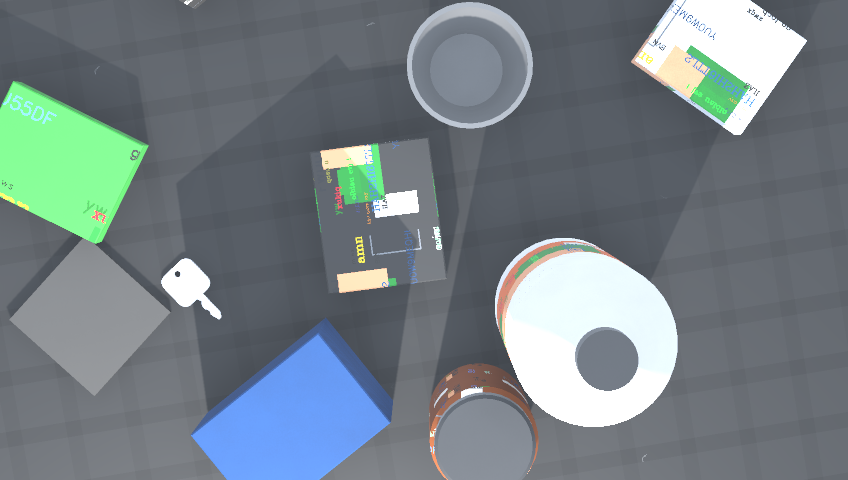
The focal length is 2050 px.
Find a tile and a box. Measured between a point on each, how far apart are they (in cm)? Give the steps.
Tile: at (90, 315), depth: about 130.5 cm
Box: at (297, 413), depth: about 121.5 cm
Difference in the image plane: about 14.8 cm
Depth difference = 130.5 - 121.5 = 9.0 cm
Distance = sqrt(difference in the image plane^2 + depth difference^2) = sqrt(14.8^2 + 9.0^2) = 17.3 cm
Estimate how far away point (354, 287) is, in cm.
128.1
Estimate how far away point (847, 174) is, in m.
1.307
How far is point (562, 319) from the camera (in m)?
1.043
